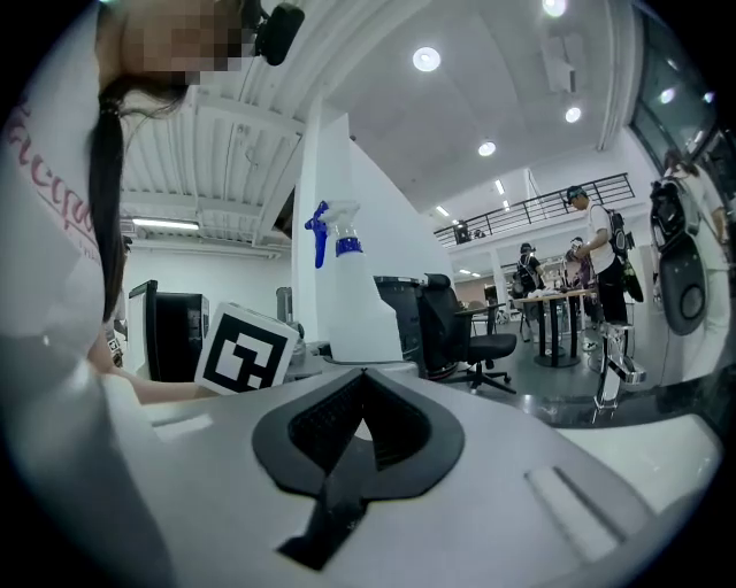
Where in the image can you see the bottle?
(344, 292)

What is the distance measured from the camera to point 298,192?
1635 mm

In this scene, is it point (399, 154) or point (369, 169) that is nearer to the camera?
point (369, 169)

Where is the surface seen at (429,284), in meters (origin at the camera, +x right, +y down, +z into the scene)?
(0.535, -0.055, 1.464)

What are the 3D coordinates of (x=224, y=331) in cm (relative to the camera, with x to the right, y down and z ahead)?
(-10.1, 2.9, 10.1)

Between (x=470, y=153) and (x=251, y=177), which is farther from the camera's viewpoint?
(x=470, y=153)

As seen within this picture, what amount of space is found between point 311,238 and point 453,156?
601.5 cm

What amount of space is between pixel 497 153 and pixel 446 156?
157.1 cm

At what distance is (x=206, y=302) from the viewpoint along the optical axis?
0.743m

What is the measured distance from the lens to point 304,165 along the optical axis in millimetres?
865

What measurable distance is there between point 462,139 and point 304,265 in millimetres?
5805

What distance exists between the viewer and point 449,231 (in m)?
5.986

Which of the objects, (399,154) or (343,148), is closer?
(343,148)

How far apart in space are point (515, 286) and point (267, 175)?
12.884 ft

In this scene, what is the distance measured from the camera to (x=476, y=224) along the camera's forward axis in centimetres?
508.4

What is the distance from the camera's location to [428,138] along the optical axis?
12.164 feet

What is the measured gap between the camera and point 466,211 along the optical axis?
6069 millimetres

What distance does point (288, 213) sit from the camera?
2456mm
